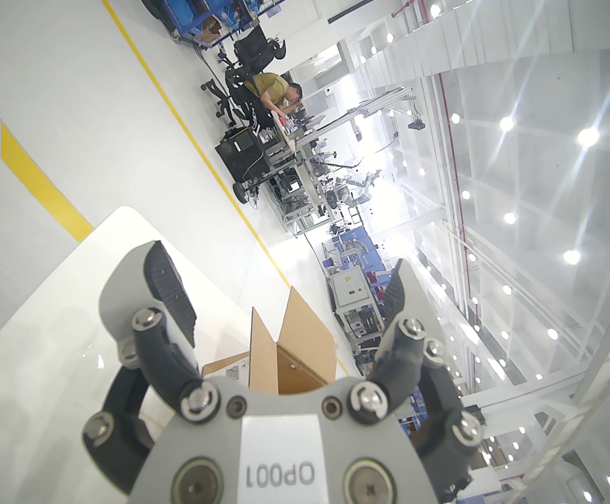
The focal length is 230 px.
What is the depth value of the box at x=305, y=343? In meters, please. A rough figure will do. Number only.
0.5
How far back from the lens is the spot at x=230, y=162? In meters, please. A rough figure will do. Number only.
2.8
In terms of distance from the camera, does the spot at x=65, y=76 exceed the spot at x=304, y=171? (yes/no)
No.
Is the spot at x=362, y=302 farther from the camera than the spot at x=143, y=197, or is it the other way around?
spot at x=362, y=302
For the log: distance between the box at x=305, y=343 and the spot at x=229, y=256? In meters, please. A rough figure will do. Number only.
1.7
